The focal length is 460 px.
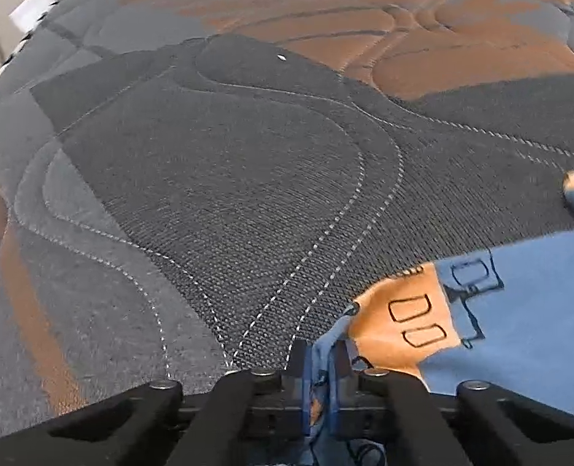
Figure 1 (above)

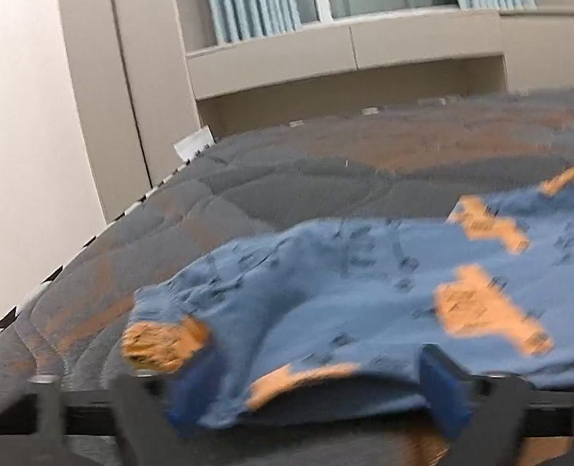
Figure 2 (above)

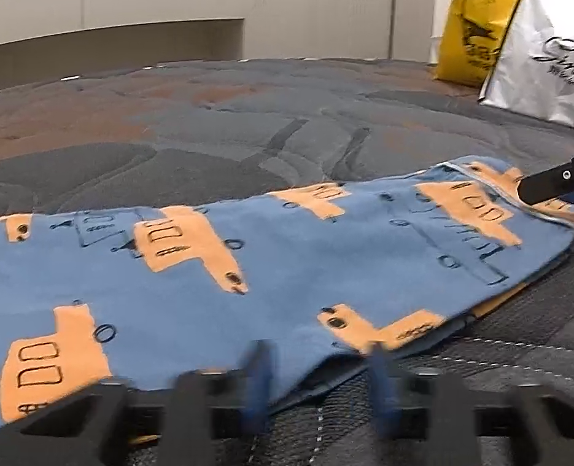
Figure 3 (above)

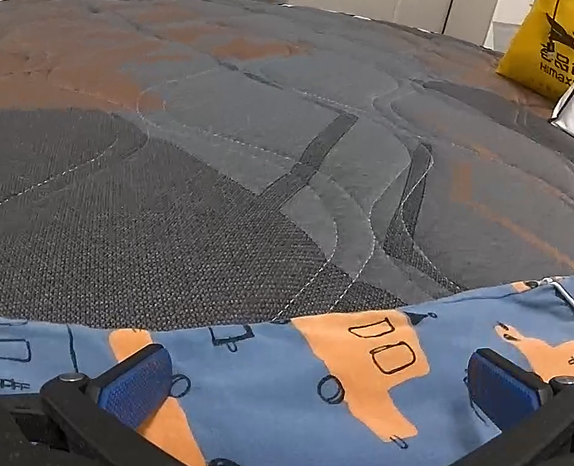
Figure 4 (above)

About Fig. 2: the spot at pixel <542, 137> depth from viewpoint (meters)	0.644
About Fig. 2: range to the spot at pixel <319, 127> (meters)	1.172
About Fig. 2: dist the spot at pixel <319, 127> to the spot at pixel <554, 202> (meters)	0.923
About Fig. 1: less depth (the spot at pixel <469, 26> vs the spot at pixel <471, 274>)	spot at pixel <471, 274>
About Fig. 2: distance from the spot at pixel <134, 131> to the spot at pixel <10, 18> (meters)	0.729
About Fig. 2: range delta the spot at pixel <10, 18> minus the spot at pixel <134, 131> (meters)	-0.511
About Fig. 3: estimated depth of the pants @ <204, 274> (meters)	0.210
